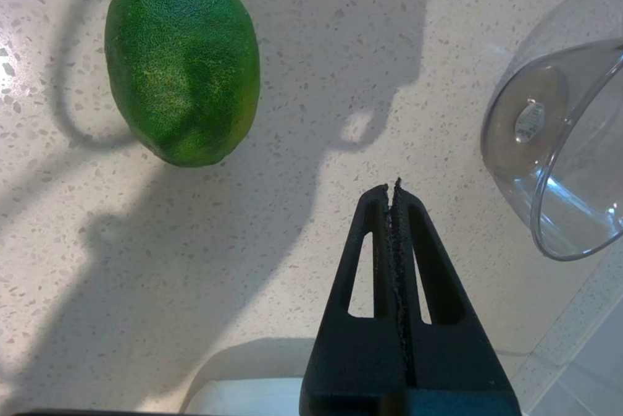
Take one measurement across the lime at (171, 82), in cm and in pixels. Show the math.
True size ≈ 5.8 cm
Edges: (109, 82), (259, 82)
Size in the image = 259 - 109 = 150 px
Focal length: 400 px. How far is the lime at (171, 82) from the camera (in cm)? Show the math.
Depth = focal length × true size / size in the image = 400 × 5.8 / 150 = 15.5 cm
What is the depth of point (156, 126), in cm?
16.0
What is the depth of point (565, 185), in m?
0.323
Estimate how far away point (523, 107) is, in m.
0.296
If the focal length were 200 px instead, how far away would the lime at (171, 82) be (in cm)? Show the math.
Depth = focal length × true size / size in the image = 200 × 5.8 / 150 = 7.7 cm
